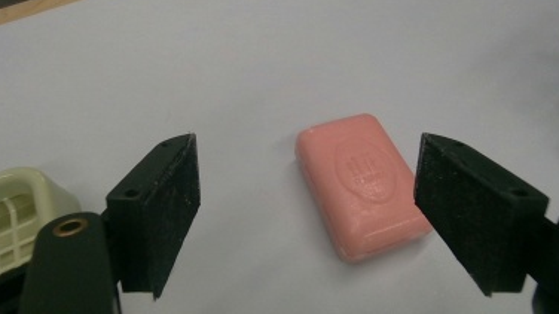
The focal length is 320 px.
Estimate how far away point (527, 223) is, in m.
0.066
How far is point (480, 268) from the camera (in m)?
0.075
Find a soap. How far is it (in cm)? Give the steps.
Location: (360, 183)
Edge pixels: (334, 121), (390, 248)
Size in pixels = √((390 − 334)² + (248 − 121)²) = 139 px
True size ≈ 7.5 cm
Distance = focal length × true size / size in pixels = 320 × 7.5 / 139 = 17.3 cm
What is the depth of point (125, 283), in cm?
7.0
